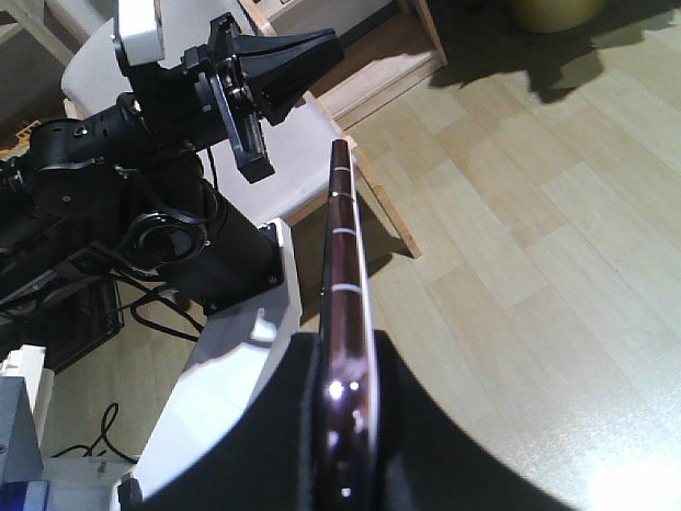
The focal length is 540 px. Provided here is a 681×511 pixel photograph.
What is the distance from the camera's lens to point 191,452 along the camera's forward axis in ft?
1.509

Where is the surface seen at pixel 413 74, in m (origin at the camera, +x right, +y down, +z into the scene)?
(0.249, -0.615, 1.825)

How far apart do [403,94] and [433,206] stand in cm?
51.1

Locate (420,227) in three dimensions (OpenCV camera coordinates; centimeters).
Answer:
(22.2, -7.8, 150.1)

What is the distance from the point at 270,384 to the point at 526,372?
119.1 centimetres

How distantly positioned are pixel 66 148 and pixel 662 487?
1090 mm

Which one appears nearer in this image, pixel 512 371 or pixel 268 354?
pixel 268 354

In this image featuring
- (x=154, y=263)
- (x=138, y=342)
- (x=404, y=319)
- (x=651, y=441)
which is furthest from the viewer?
(x=138, y=342)

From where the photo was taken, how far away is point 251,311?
21.73 inches

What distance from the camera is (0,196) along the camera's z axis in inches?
15.93

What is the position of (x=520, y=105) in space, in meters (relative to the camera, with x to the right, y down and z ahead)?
(0.522, -0.435, 1.572)

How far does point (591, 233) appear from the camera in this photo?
1290 millimetres

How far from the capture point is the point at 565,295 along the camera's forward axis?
1.241 m

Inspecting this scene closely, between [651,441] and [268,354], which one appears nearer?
[268,354]

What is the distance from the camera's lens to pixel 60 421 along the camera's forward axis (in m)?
1.717

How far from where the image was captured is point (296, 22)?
194.1 centimetres

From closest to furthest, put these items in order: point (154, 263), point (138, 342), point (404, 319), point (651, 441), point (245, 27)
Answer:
point (154, 263) → point (651, 441) → point (245, 27) → point (404, 319) → point (138, 342)

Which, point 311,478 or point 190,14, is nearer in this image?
point 311,478

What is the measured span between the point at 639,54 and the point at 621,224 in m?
0.553

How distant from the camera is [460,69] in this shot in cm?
176.2

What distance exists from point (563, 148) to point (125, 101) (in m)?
1.304

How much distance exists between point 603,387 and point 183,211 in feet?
3.264

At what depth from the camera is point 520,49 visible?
1688 millimetres
